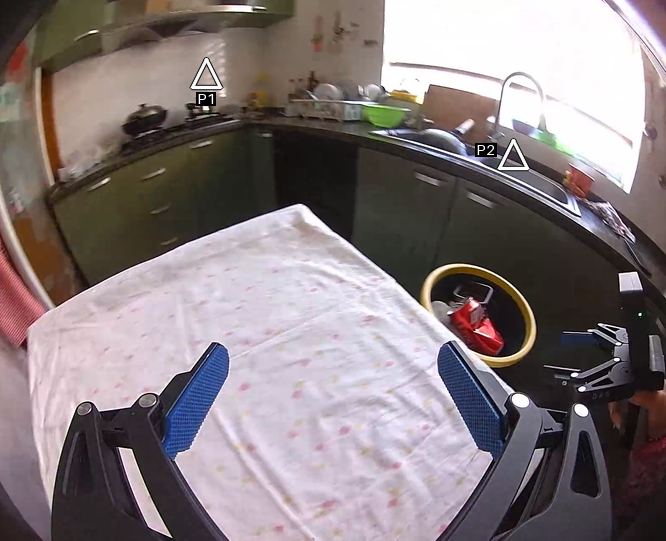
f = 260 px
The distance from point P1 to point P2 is 2016 millimeters.
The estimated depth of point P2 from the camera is 867 millimeters.
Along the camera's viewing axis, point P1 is 1318 millimeters out.
